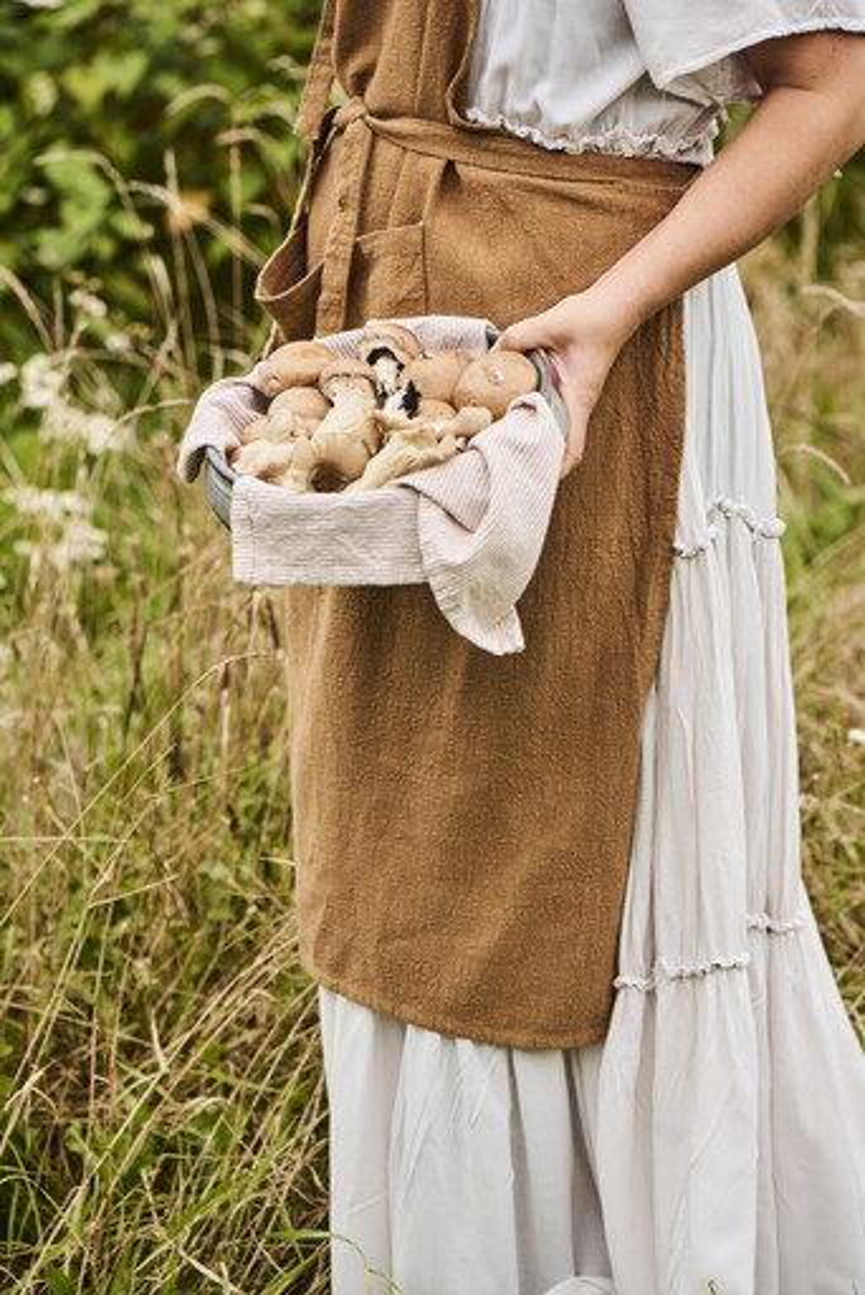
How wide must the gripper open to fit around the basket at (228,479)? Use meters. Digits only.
0.28

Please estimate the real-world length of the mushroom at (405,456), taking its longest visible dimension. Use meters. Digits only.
0.08

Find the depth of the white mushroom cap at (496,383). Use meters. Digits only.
1.81

